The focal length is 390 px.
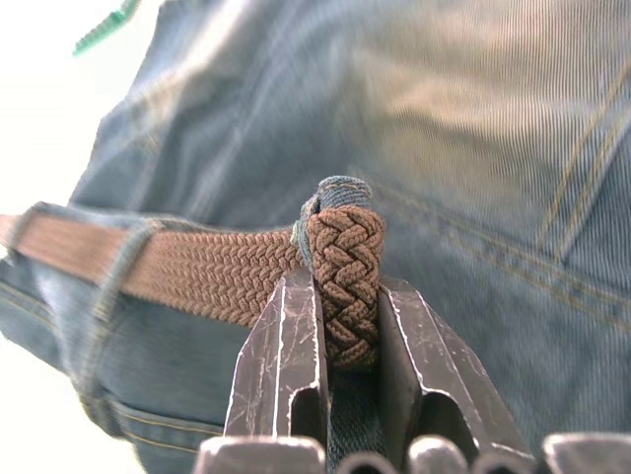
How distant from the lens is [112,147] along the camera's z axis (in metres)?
0.308

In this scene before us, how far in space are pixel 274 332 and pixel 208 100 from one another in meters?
0.219

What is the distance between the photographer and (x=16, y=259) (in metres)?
0.258

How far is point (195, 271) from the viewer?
122mm

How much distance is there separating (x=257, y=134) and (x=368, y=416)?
174 millimetres

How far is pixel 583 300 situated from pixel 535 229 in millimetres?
25

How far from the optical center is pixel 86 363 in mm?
172

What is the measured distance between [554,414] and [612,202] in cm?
6.5

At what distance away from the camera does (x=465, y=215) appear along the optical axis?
0.138 metres

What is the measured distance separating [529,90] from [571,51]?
0.021 meters

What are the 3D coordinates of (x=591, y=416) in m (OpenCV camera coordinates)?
(0.073, 0.048, 0.102)

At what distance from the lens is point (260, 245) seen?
108mm

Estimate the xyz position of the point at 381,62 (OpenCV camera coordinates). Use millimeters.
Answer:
(32, -84, 190)

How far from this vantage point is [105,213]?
17.5cm

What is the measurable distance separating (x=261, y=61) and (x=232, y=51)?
0.101 ft

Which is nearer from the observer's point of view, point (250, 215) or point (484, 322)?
point (484, 322)

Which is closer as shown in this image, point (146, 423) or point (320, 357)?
point (320, 357)

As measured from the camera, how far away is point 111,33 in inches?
20.83

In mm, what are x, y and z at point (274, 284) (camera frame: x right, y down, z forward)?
(-11, 13, 102)

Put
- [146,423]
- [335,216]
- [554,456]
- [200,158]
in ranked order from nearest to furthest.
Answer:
[554,456], [335,216], [146,423], [200,158]

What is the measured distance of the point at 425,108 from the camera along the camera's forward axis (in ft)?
0.550

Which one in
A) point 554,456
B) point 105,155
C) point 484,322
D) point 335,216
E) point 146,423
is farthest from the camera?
point 105,155

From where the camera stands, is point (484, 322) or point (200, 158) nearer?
point (484, 322)
